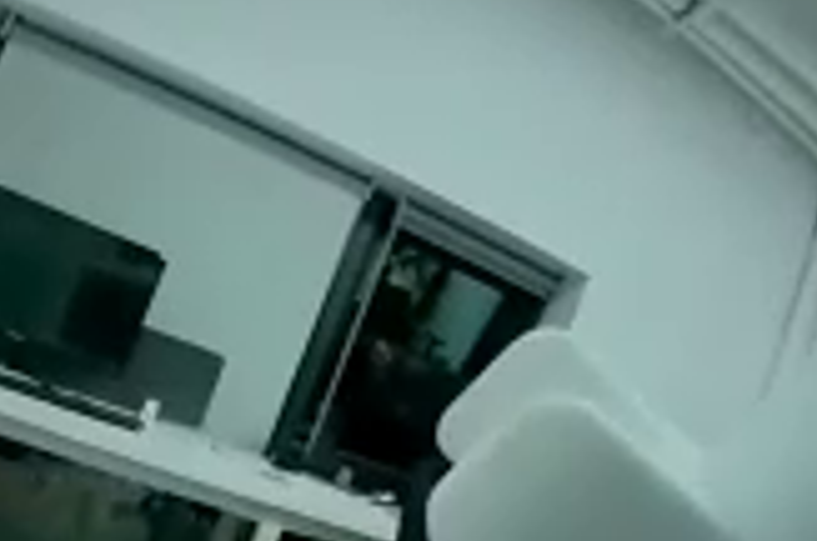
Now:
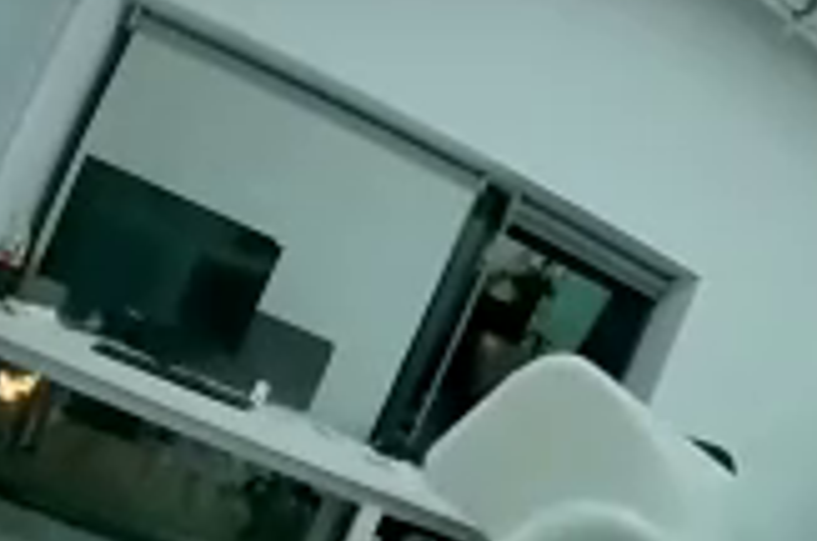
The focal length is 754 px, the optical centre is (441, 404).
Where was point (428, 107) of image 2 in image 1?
[311, 113]
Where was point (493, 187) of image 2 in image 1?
[380, 193]
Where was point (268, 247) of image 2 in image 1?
[151, 261]
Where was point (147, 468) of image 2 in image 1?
[37, 490]
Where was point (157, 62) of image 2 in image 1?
[32, 72]
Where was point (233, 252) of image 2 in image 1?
[116, 266]
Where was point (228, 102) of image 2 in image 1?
[106, 112]
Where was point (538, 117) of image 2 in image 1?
[421, 121]
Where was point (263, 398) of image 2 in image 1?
[153, 416]
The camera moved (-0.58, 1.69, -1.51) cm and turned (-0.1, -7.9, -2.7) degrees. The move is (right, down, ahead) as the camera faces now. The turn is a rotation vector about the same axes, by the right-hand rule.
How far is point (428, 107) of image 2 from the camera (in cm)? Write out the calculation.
Same point in image 1: (311, 113)
Lens distortion: too large to triangulate
Depth ≈ 243.9 cm
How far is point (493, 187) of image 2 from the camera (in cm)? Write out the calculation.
Same point in image 1: (380, 193)
Lens distortion: small
Corrected for the turn = (380, 193) rotated by (0.1, 7.9, 2.7) degrees = (494, 192)
Parallax in y = 192 - 187 = 5 px, too small to triangulate
Depth ≈ 267.5 cm
